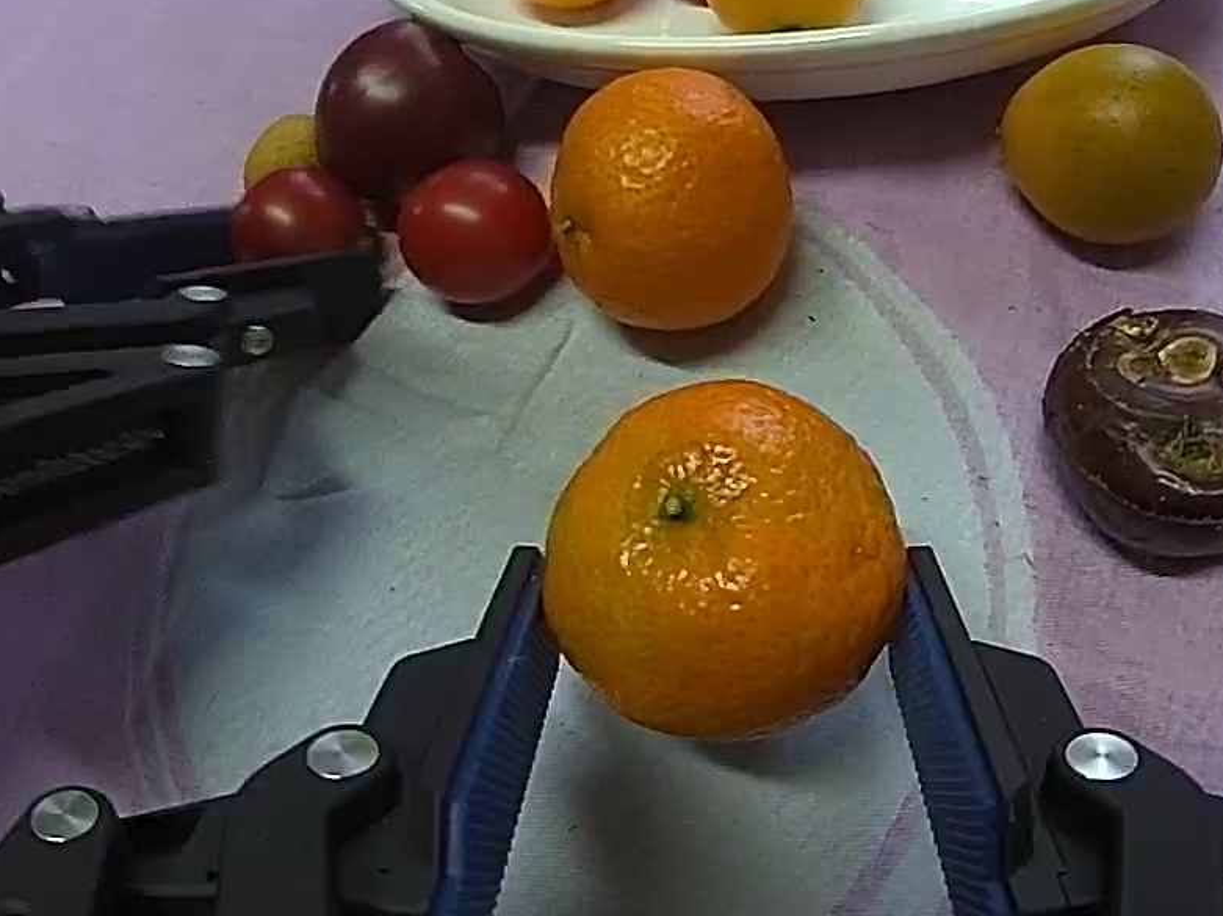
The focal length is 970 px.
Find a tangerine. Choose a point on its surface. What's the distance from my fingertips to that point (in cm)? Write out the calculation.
Where the fingertips would meet: at (733, 594), depth ≈ 12.9 cm
Tangerine: at (724, 545), depth ≈ 9.9 cm
Ahead = object depth − fingertip depth = 9.9 − 12.9 = -3.0 cm
Right of the fingertips ≈ -0.1 cm
Down from the fingertips ≈ -1.4 cm
Straight-line distance = √(ahead² + right² + down²) = √((-3.0)² + (-0.1)² + (-1.4)²) = 3.3 cm
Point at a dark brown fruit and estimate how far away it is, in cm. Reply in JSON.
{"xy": [1176, 418], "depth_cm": 12.3}
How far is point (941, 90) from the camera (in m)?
0.203
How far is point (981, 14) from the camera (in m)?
0.160
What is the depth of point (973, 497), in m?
0.146
